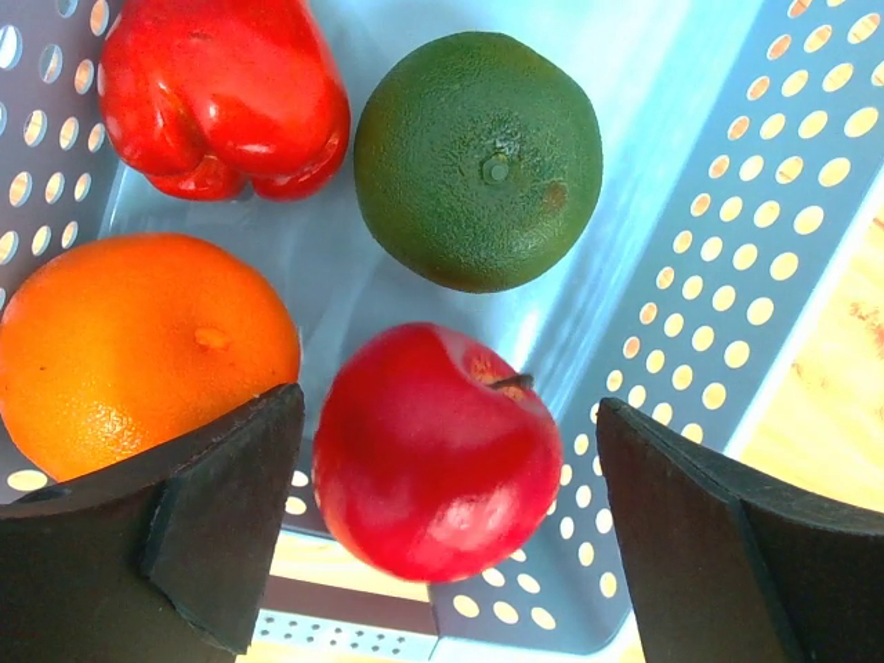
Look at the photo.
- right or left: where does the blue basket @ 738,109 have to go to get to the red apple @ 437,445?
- Left.
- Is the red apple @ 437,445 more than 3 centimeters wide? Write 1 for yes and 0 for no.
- 1
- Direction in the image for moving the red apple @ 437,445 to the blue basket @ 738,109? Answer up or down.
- Up.
